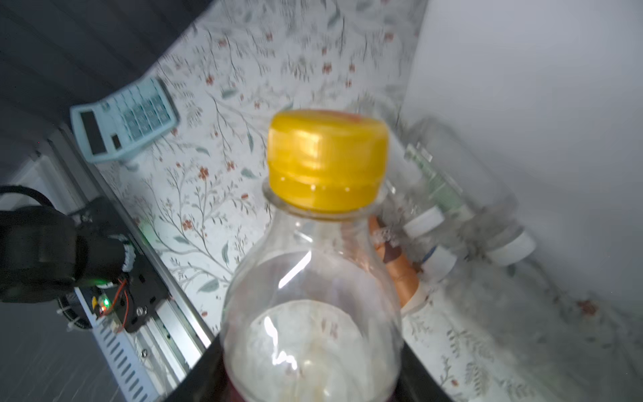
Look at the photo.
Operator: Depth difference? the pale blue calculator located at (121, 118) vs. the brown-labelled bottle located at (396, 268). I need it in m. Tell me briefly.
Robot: My estimate is 0.169 metres.
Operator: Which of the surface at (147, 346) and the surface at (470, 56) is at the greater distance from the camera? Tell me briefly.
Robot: The surface at (147, 346) is deeper.
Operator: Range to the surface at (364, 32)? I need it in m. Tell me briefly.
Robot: The camera is 0.361 metres from the surface at (364, 32).
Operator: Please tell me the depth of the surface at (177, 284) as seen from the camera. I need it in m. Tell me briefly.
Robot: I'd estimate 0.320 metres.
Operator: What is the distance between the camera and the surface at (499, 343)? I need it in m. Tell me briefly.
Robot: 0.236 metres from the camera.
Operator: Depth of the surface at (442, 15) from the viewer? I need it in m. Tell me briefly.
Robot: Roughly 0.186 metres from the viewpoint.
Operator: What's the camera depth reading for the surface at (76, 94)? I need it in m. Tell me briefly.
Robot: I'd estimate 0.434 metres.
